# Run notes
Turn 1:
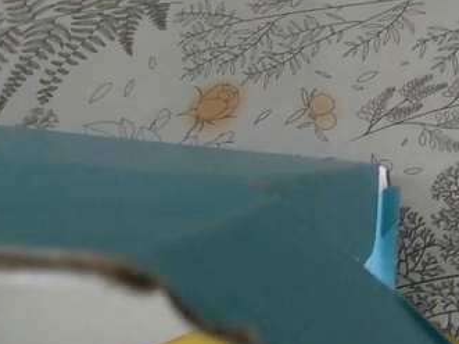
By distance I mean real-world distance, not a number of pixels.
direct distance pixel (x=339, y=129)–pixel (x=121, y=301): 10.7 cm
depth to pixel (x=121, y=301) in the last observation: 21.9 cm
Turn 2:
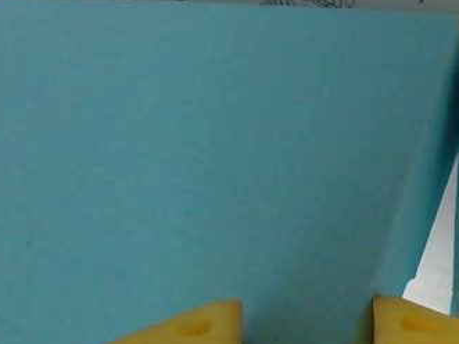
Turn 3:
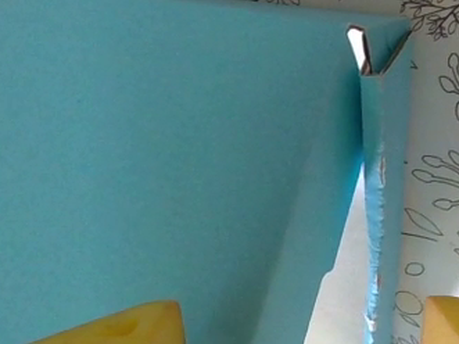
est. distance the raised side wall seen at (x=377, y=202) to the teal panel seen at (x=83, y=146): 6.7 cm
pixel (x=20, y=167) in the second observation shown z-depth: 15.0 cm
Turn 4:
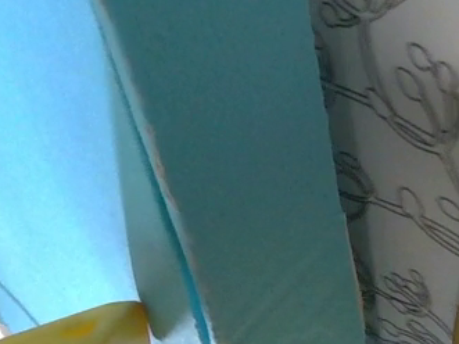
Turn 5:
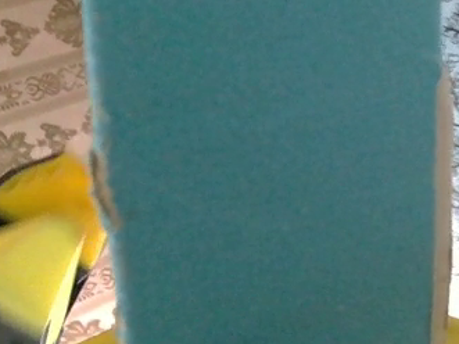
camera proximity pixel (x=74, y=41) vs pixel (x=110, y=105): Pixel (x=110, y=105)
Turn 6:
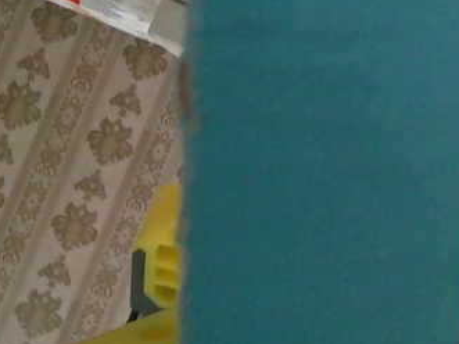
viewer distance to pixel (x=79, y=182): 83.5 cm
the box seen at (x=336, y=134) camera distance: 5.3 cm
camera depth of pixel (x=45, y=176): 83.5 cm
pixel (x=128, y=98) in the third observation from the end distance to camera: 6.4 cm
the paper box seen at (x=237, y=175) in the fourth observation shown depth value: 7.3 cm
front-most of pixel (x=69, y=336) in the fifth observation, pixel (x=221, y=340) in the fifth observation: Pixel (x=221, y=340) in the fifth observation
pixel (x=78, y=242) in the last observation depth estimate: 84.3 cm
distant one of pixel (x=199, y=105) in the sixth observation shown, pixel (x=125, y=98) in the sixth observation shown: Pixel (x=125, y=98) in the sixth observation shown
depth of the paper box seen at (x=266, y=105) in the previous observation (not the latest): 4.9 cm
